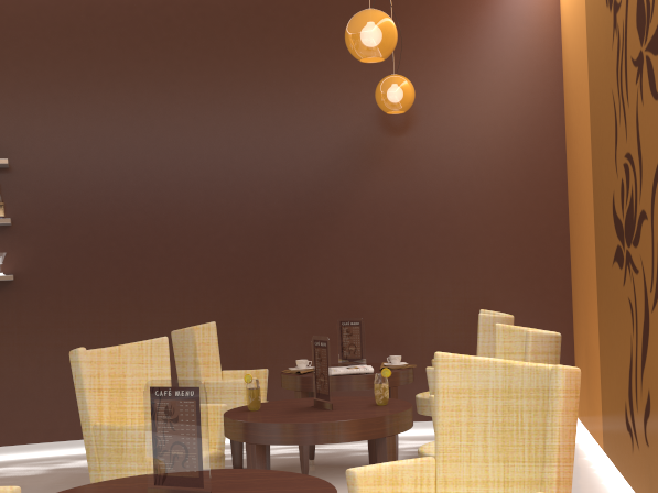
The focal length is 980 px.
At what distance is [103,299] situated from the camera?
7.77 meters

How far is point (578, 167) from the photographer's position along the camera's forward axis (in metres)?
6.96

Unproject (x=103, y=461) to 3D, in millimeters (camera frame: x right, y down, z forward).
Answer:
(-1006, 962, 4365)

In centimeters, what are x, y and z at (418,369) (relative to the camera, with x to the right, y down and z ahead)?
(72, 99, 780)

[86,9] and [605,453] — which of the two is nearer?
[605,453]

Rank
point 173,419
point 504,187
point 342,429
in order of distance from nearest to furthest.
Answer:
point 173,419 → point 342,429 → point 504,187

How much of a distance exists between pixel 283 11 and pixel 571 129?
8.16ft

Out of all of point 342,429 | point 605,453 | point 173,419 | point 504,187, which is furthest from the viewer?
point 504,187

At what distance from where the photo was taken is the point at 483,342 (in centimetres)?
620

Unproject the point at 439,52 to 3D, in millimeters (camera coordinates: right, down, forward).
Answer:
(884, -1554, 7861)

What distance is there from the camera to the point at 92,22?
25.7 feet

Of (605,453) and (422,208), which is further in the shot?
(422,208)

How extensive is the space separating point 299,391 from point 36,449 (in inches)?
108

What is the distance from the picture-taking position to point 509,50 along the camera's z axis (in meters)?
7.79

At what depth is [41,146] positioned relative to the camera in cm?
772

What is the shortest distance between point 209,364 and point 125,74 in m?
2.59

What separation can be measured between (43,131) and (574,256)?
4.22 metres

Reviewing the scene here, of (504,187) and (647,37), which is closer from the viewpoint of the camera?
(647,37)

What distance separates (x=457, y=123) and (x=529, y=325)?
171 cm

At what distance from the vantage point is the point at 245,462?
6.90m

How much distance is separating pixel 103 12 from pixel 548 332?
16.6 feet

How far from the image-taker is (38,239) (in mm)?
7685

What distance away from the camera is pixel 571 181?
7420 mm
